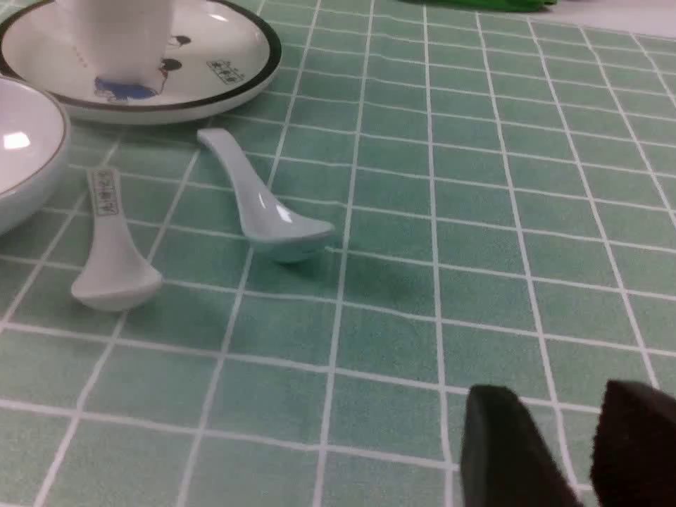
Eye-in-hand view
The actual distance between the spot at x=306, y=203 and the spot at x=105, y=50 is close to 6.5 in.
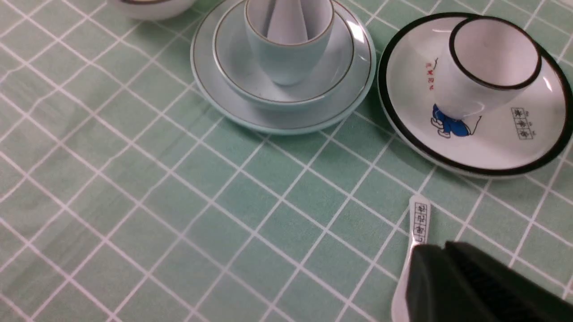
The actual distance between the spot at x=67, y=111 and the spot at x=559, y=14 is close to 21.5 in.
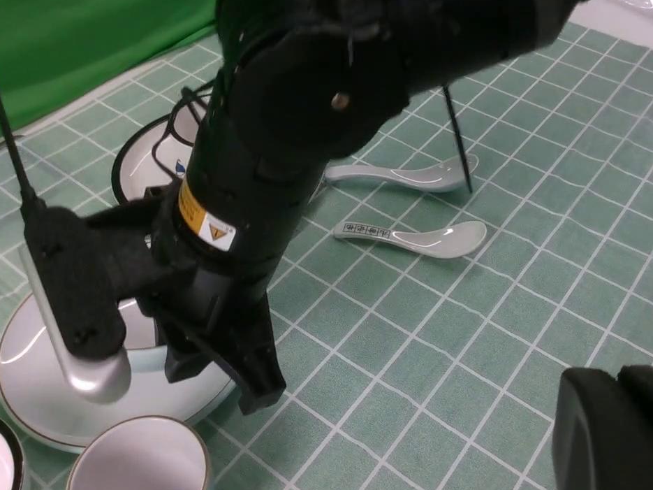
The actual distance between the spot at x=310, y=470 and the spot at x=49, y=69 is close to 19.6 in.
